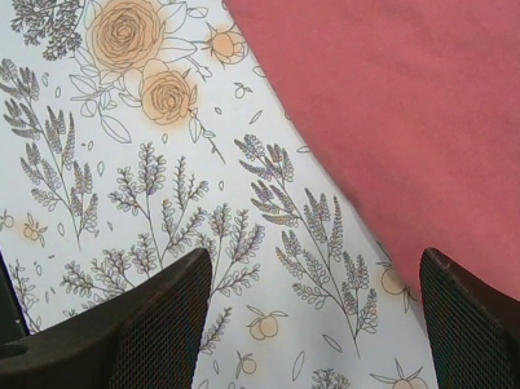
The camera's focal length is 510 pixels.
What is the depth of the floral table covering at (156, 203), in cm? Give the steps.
Physical size ≈ 16.2 cm
Edges: (17, 294), (286, 120)
Size in pixels = √((286 − 17)² + (294 − 120)²) = 320 px
Distance = focal length × physical size ÷ size in pixels = 510 × 16.2 ÷ 320 = 25.8 cm
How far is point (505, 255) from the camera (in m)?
0.21
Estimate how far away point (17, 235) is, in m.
0.26
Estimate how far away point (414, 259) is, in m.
0.22
